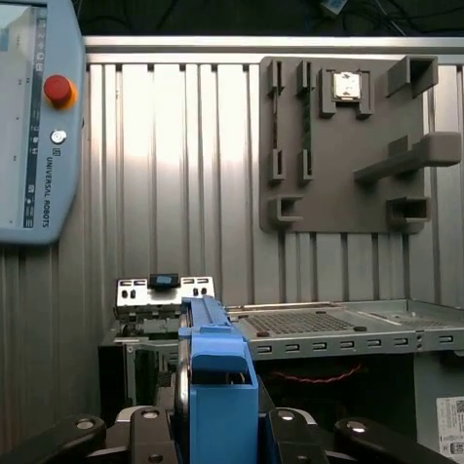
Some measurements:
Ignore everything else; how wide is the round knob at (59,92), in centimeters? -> My estimate is 3.3 centimeters.
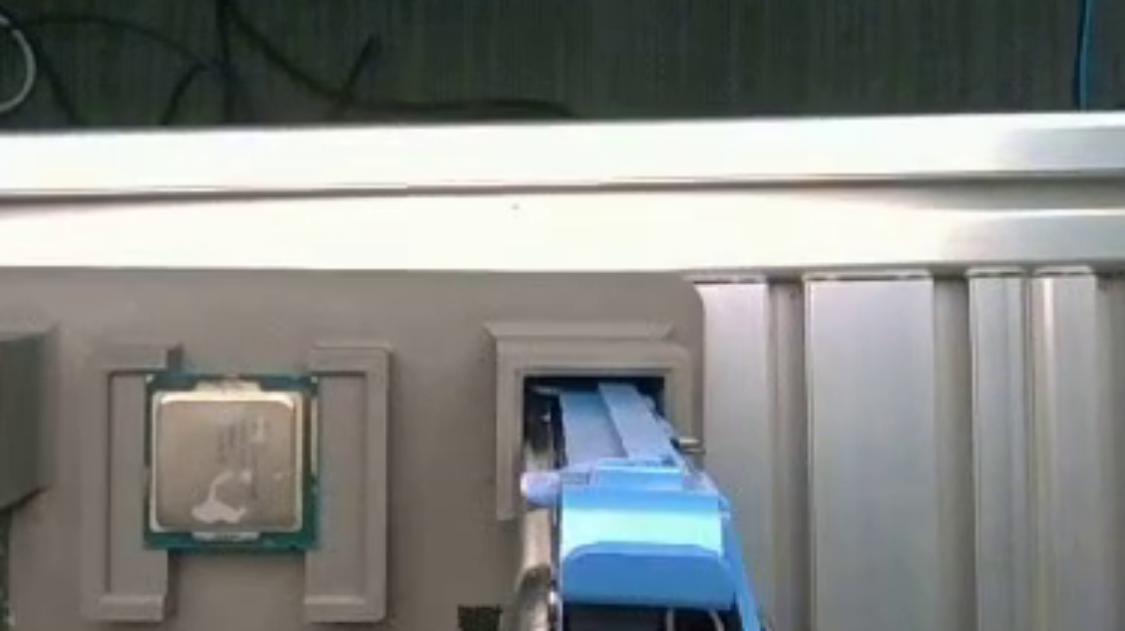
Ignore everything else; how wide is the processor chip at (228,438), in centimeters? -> My estimate is 3.5 centimeters.
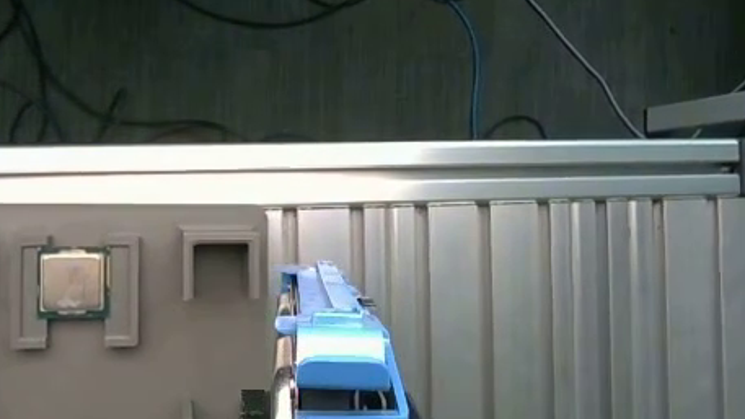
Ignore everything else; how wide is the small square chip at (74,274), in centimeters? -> My estimate is 3.5 centimeters.
